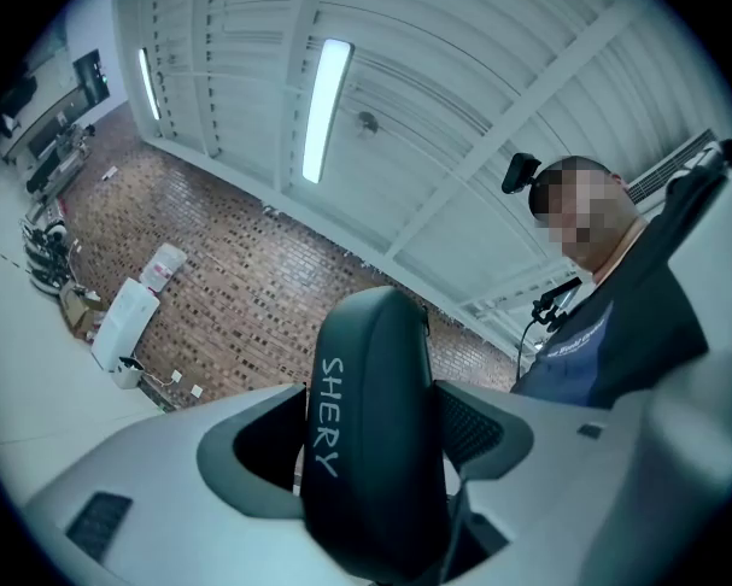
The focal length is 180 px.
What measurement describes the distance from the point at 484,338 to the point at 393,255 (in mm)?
2015

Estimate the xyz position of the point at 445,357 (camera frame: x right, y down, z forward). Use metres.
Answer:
(1.064, 0.869, 2.249)

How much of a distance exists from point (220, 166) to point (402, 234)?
9.349 feet

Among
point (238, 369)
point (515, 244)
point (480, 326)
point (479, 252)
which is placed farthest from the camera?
point (480, 326)

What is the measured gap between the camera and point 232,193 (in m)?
1.890

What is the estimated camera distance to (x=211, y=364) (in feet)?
4.340

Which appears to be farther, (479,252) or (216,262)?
(479,252)

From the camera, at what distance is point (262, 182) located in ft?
6.899

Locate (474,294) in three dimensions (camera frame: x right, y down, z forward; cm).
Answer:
(166.1, 3.2, 254.0)

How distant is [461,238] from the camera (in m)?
1.883

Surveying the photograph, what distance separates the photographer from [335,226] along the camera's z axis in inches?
90.03

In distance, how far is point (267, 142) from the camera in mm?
1710

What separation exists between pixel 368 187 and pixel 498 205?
1.354 meters

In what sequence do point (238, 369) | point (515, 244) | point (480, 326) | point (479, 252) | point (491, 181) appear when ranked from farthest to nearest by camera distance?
point (480, 326)
point (479, 252)
point (515, 244)
point (238, 369)
point (491, 181)

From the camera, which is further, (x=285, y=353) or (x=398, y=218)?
(x=398, y=218)

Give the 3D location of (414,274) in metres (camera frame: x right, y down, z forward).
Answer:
(0.688, -0.266, 2.530)

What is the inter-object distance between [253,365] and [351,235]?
1.875 m

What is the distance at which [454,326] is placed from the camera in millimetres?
2458

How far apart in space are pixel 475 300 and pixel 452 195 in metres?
1.364

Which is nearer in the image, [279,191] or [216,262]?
[216,262]

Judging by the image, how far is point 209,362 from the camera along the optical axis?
52.00 inches

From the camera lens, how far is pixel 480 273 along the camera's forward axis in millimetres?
2154

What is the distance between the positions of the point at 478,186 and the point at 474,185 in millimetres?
35
